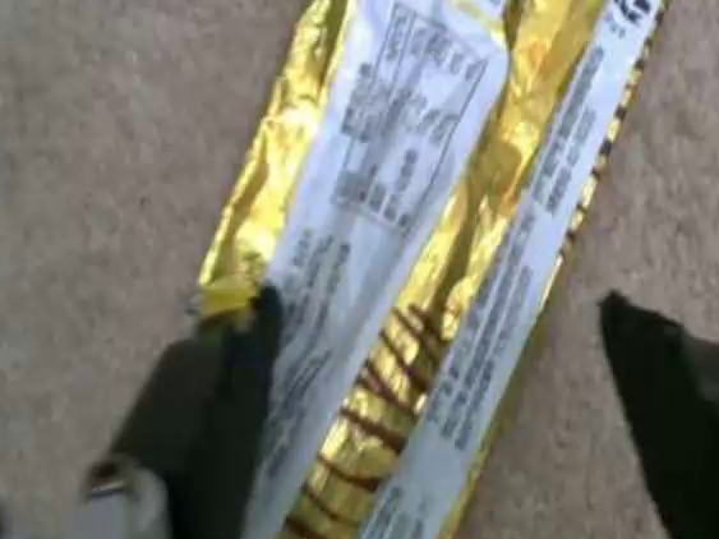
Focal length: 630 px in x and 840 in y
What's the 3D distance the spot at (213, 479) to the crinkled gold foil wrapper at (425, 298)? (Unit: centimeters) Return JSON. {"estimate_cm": 4.9}
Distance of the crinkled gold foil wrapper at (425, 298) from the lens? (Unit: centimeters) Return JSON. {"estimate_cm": 11.7}
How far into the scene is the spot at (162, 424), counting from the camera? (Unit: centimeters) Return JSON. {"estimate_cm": 8.3}
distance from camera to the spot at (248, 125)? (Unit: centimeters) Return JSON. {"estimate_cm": 13.6}
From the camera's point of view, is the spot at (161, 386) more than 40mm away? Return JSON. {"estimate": true}
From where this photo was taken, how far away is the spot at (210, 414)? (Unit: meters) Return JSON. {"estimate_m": 0.085}
